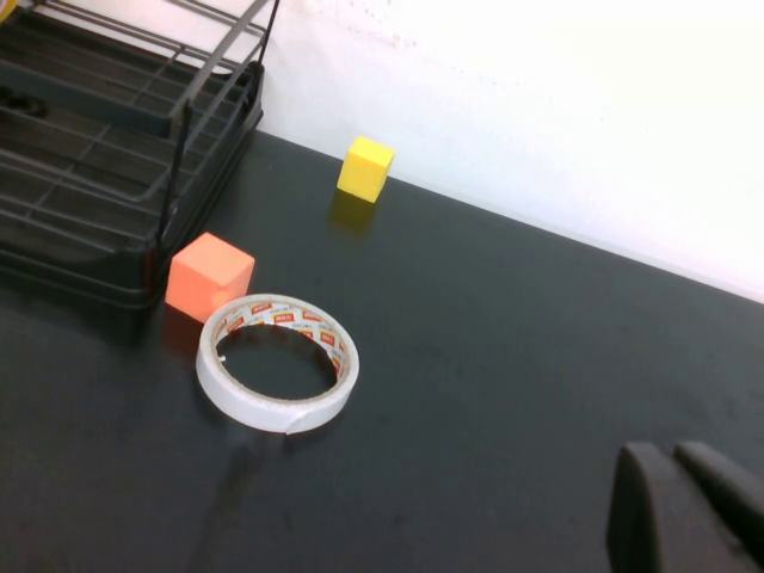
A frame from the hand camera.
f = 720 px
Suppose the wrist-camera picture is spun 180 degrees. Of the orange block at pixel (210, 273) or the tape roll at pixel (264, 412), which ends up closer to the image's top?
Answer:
the tape roll
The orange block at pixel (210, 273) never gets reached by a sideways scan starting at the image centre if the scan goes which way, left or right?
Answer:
right
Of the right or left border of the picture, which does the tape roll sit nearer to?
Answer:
left
